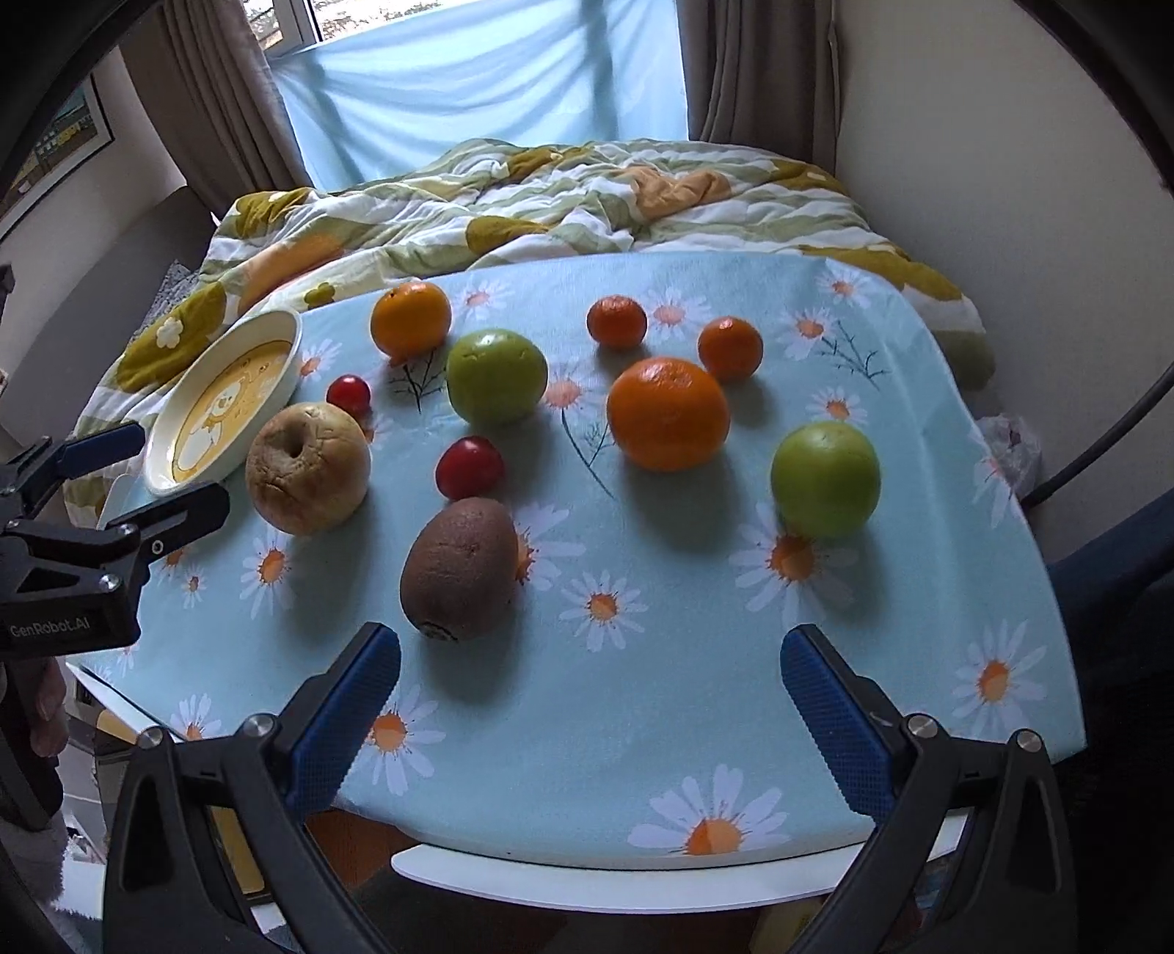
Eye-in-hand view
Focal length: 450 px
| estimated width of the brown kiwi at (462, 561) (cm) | 4.8 |
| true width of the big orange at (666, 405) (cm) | 5.4 |
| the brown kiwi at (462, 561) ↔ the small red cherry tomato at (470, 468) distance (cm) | 5.6 |
